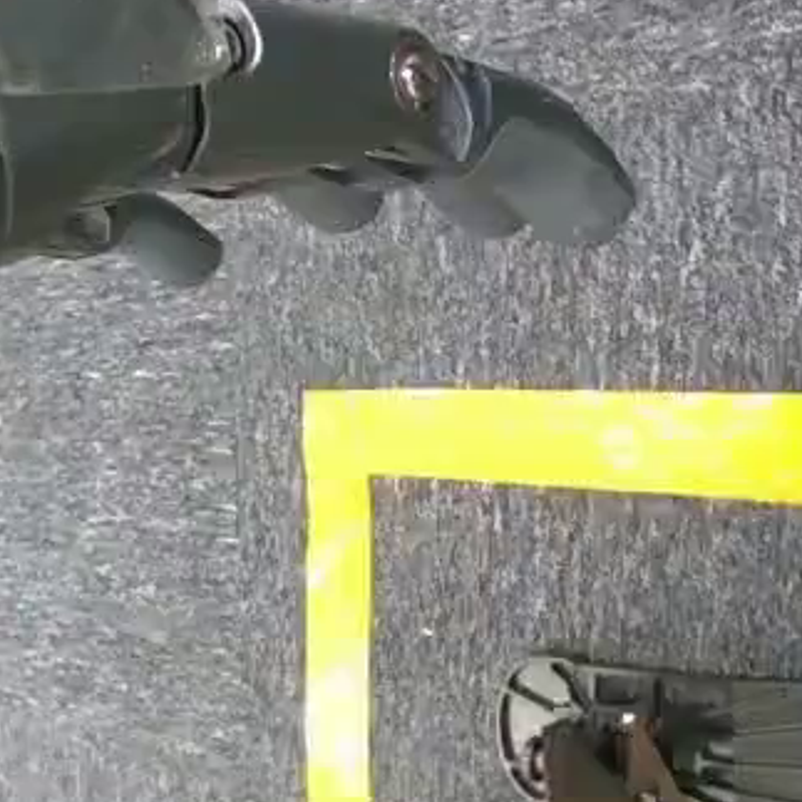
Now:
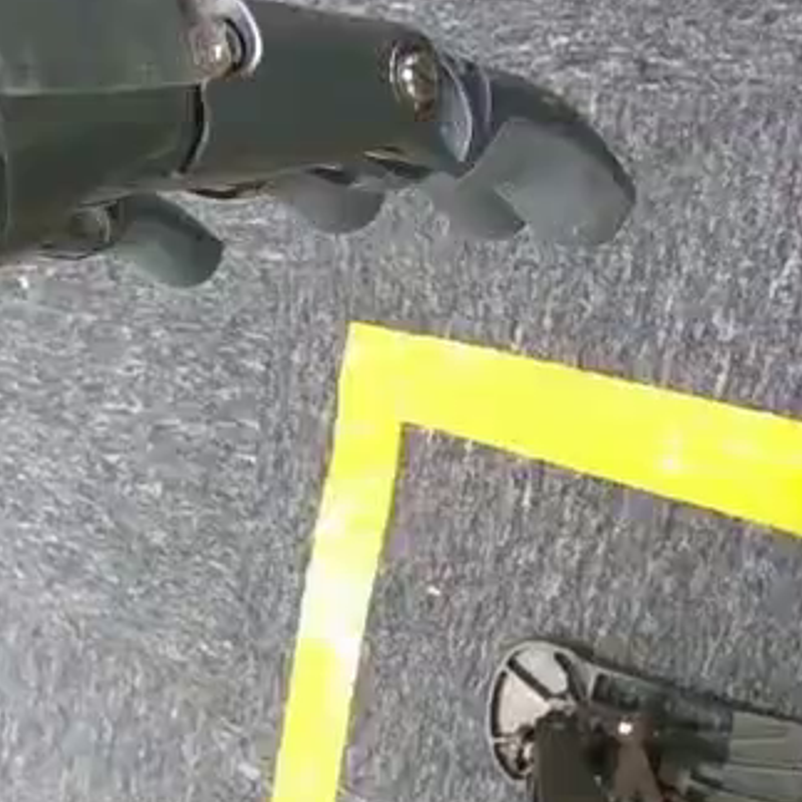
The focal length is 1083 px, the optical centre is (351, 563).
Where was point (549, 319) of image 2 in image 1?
[486, 348]
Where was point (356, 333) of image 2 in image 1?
[310, 400]
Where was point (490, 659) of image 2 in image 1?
[492, 686]
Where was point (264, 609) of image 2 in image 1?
[270, 685]
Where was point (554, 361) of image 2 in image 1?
[499, 386]
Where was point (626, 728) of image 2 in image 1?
[629, 719]
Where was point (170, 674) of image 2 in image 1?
[190, 769]
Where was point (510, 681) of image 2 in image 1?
[514, 701]
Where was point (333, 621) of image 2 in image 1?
[337, 682]
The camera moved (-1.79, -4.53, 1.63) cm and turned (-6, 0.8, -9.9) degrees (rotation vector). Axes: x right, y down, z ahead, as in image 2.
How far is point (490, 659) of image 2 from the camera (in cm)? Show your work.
In image 1: (492, 686)
Lens distortion: small
Corrected for the turn = (492, 686) rotated by (6, -0.8, 9.9) degrees = (462, 593)
Shift in y = 593 - 659 = -66 px
Pixels from centre = 593 - 563 = 30 px
Depth = (focal length * move down - pixels from centre * move ahead) / shift = (1083 * (-4.53) - 30 * 1.63) / (-66) = (-4905.99 - 48.9) / (-66) = -4954.89 / (-66) = 75.1 cm
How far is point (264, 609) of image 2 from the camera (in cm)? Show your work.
In image 1: (270, 685)
Lens distortion: small
Corrected for the turn = (270, 685) rotated by (6, -0.8, 9.9) degrees = (245, 555)
Shift in y = 555 - 609 = -54 px
Pixels from centre = 555 - 563 = -8 px
Depth = (focal length * move down - pixels from centre * move ahead) / shift = (1083 * (-4.53) - (-8) * 1.63) / (-54) = (-4905.99 - (-13.04)) / (-54) = -4892.95 / (-54) = 90.6 cm
